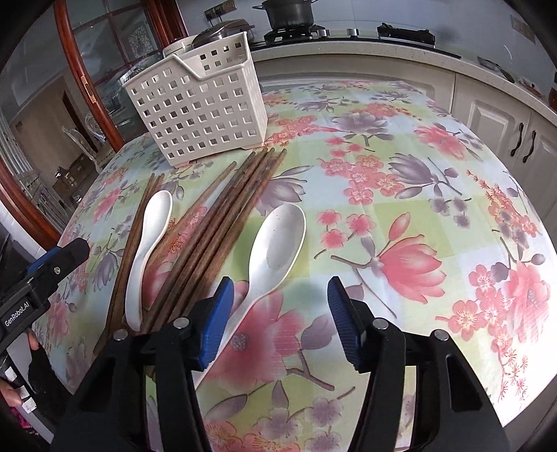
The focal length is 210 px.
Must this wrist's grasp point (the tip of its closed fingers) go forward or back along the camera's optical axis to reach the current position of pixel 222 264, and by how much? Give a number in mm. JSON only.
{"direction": "forward", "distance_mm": 31}

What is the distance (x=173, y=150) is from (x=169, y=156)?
0.015 meters

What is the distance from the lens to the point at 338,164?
204 millimetres

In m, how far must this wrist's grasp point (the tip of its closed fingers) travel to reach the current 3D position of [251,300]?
0.023

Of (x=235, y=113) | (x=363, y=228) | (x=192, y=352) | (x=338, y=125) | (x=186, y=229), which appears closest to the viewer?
(x=192, y=352)

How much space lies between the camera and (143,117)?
202 millimetres

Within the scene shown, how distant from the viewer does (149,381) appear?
0.107 meters

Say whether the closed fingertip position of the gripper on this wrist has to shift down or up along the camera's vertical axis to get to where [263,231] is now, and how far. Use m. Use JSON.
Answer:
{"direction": "up", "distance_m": 0.035}

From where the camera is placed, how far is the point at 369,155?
0.675 feet

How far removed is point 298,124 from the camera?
0.908ft

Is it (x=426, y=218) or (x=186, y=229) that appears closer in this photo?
(x=426, y=218)

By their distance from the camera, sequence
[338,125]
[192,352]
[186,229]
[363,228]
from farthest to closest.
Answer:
1. [338,125]
2. [186,229]
3. [363,228]
4. [192,352]

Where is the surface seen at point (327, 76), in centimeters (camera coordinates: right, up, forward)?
(14.9, 47.9, 53.4)

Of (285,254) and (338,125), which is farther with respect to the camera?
(338,125)

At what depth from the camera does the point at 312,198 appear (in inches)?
7.18

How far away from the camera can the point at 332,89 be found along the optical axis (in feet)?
1.182

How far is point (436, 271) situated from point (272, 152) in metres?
0.202

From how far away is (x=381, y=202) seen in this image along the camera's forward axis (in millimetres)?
165

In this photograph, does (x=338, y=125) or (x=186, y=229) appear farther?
(x=338, y=125)

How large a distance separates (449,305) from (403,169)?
137mm

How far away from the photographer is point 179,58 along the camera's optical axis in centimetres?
15.0

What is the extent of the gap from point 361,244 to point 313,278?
0.140ft

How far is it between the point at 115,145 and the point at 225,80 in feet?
4.403

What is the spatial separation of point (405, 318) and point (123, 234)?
0.977 ft

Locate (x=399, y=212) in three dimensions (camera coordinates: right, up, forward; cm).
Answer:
(9.7, 1.4, 15.5)

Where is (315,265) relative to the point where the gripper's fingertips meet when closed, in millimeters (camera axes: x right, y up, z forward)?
(24, 12, 15)

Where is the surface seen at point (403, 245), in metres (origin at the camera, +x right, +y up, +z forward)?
(0.089, -0.012, 0.137)
